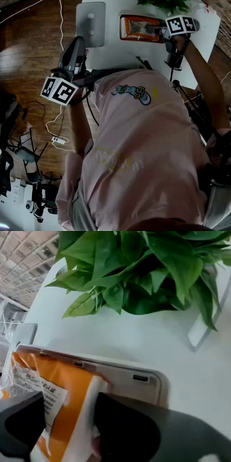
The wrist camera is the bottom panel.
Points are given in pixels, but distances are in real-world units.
Input: Measure how far the spot at pixel x=28, y=267 and the spot at pixel x=176, y=342 are from each other.
Output: roughly 61.9 centimeters
Input: Range to the tissue pack @ x=61, y=401?
Output: roughly 7.1 centimeters
Input: distance camera the spot at pixel x=28, y=267
Output: roughly 31.7 centimeters
